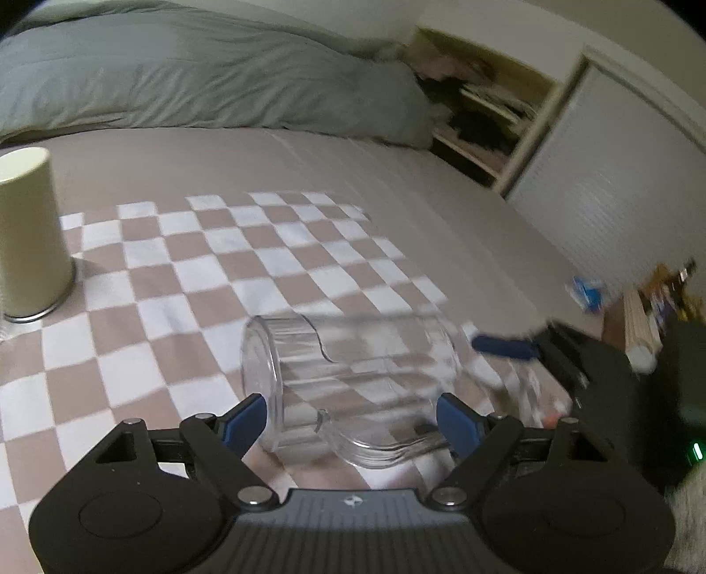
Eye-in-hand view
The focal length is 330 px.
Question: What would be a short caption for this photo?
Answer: Gripper reaching for a clear container

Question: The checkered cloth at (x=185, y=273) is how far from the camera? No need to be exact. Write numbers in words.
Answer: Two hundred thirty-three millimetres

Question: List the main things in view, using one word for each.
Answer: gripper, container, cloth, cylinder, bedding, shelves

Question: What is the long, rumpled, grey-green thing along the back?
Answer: bedding, such as a blanket

